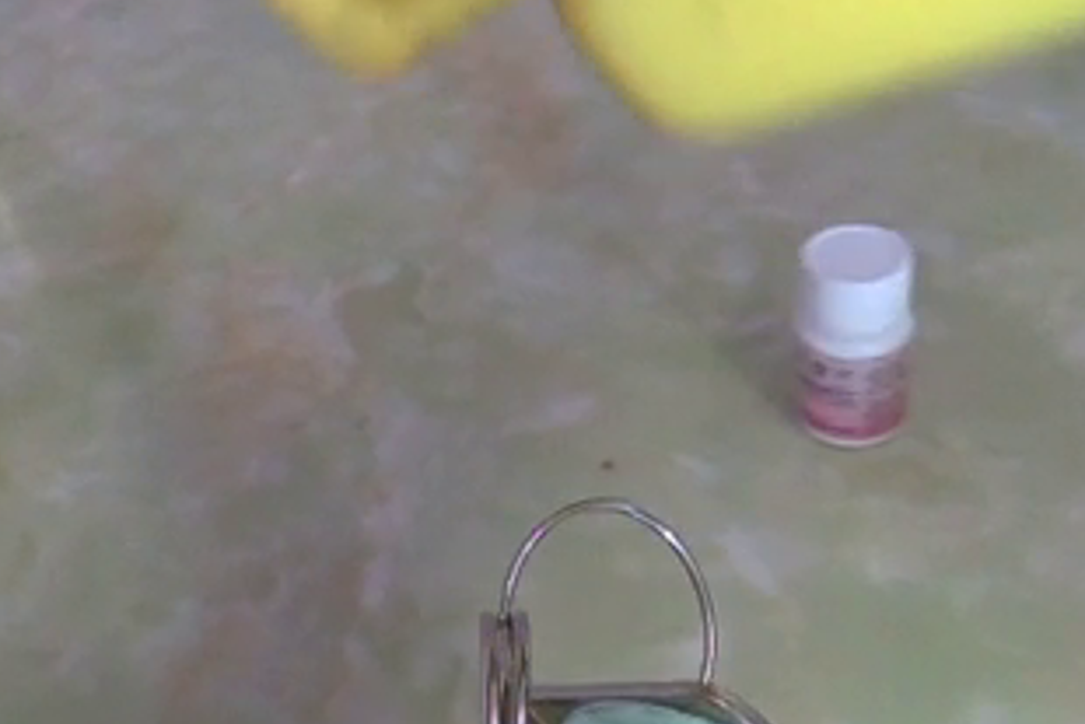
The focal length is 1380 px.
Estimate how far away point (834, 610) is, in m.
0.31
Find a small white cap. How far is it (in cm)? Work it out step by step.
Location: (852, 299)
Edge pixels: (855, 225), (855, 341)
Apparent size = 341 − 225 = 116 px
Actual size ≈ 2.8 cm
Depth = focal length × actual size / apparent size = 1380 × 2.8 / 116 = 33.3 cm
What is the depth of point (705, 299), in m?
0.41
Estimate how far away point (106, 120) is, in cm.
55.7
